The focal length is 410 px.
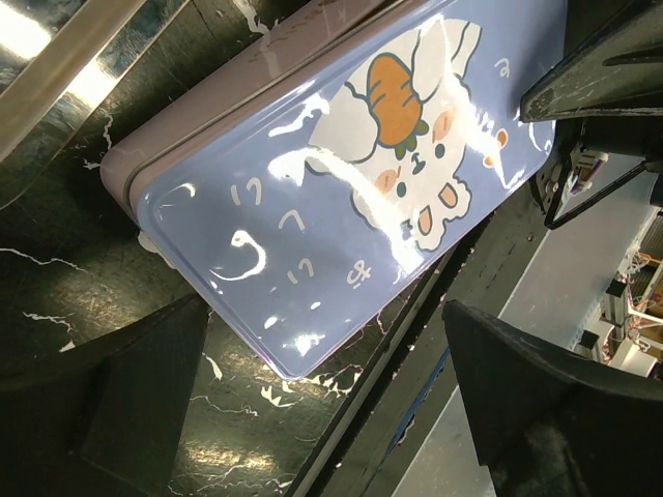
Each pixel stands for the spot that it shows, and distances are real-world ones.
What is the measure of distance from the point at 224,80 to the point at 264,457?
232 mm

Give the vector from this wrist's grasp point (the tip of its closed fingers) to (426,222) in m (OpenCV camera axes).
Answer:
(0.045, -0.033, 0.039)

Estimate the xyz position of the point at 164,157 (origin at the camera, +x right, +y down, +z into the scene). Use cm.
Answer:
(-5.1, -2.8, 12.1)

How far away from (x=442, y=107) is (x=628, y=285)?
2.565ft

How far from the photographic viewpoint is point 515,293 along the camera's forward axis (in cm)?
44.9

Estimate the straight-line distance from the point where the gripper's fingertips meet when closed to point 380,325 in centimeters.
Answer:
16.4

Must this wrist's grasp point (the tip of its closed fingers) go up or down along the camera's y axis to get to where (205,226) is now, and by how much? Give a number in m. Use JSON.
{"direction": "up", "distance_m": 0.027}

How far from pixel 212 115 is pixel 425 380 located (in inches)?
12.69

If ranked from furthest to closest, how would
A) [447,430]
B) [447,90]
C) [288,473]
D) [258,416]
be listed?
[447,430] → [288,473] → [258,416] → [447,90]

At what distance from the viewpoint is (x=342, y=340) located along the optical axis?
18.9 cm

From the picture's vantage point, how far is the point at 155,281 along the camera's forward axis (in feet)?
0.587

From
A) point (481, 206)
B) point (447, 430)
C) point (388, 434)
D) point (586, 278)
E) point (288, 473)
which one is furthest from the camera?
point (586, 278)

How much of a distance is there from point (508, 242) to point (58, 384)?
1.293 ft

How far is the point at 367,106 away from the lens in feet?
0.459

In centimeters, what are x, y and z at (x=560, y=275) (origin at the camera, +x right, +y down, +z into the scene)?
(30.5, 3.2, 53.7)

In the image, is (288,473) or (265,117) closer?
(265,117)

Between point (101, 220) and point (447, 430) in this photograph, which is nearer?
point (101, 220)

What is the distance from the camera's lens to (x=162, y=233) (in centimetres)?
11.9

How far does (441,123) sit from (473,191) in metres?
0.047

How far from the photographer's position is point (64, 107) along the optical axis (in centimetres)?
12.8

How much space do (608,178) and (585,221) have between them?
0.205 feet

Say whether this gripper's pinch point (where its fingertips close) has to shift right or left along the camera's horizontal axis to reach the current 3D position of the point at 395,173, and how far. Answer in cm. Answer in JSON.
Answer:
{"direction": "right", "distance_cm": 2.7}

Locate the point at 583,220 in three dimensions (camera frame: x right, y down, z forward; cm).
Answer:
(32.8, -4.2, 52.4)

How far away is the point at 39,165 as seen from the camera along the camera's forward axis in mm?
129

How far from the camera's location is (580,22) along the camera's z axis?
0.596 ft

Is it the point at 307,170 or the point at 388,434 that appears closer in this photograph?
the point at 307,170

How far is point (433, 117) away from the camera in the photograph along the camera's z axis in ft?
0.531
